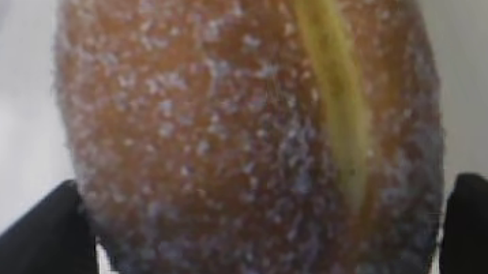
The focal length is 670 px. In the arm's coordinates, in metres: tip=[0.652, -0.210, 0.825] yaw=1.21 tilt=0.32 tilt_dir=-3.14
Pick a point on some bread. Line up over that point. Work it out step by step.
Bread: at (244, 68)
Going straight down, the gripper lands at: (265, 195)
Gap right in the picture ~ 0.000 m
Gap up in the picture ~ 0.027 m
Picture right, in the arm's axes = (cos(yaw), sin(yaw)) = (cos(1.21), sin(1.21)) = (0.353, 0.936)
Picture up, in the arm's axes = (-sin(yaw), cos(yaw)) = (-0.936, 0.353)
Move = gap right * picture right + gap up * picture up = 0.000 * (0.353, 0.936) + 0.027 * (-0.936, 0.353) = (-0.025, 0.010) m
Target = tip + move = (0.652, -0.210) + (-0.025, 0.010) = (0.627, -0.200) m
Distance to move = sqrt((-0.025)**2 + 0.010**2) = 0.027 m
Lined up before the move (within 0.02 m)? 0.027 >= 0.02, so no
